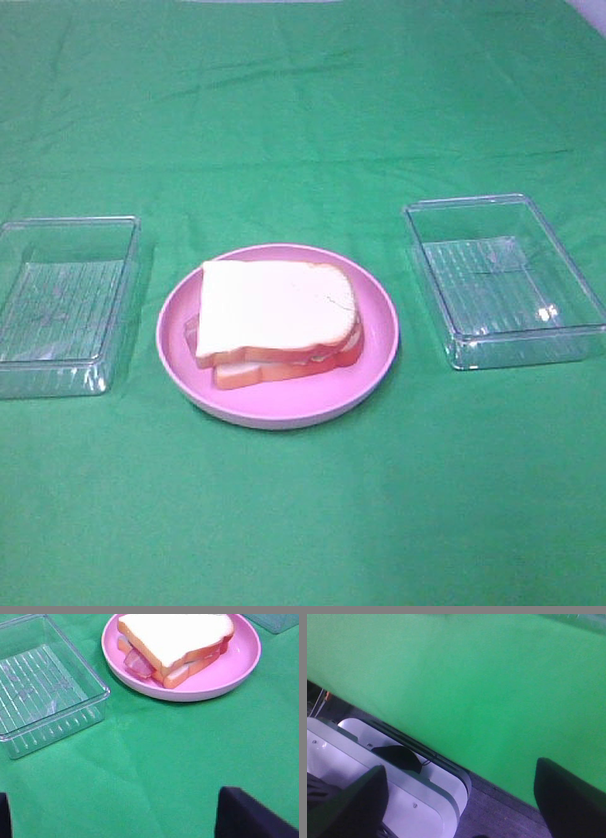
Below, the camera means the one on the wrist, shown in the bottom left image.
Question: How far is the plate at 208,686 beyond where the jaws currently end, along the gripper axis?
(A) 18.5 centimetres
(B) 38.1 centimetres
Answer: B

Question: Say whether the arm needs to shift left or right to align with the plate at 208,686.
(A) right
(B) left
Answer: A

